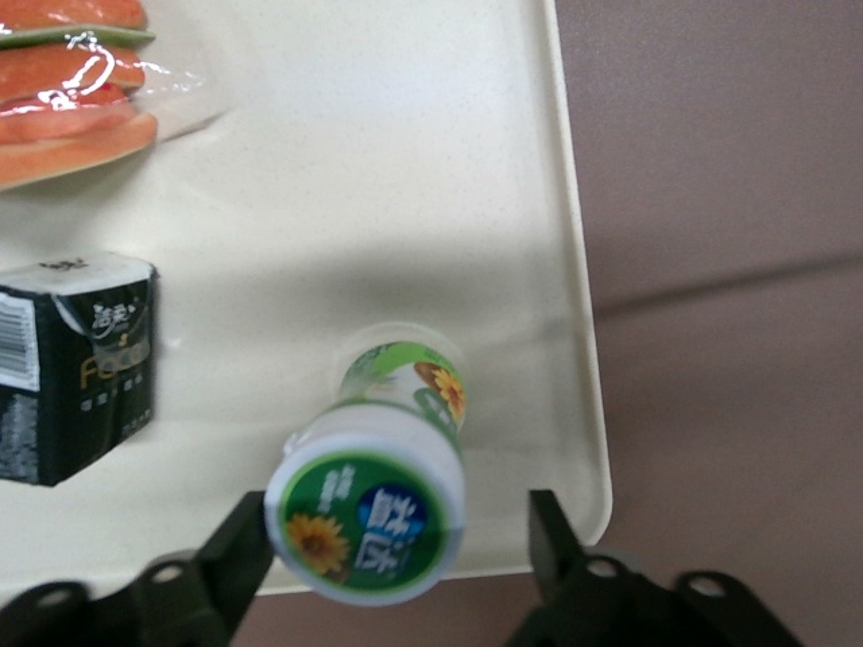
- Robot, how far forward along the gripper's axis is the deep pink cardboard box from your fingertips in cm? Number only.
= Not in the image.
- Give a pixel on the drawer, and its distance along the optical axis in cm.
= Not visible.
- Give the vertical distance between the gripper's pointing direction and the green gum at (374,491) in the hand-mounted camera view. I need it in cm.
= up 1.4
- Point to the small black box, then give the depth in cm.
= (70,368), 17.5 cm
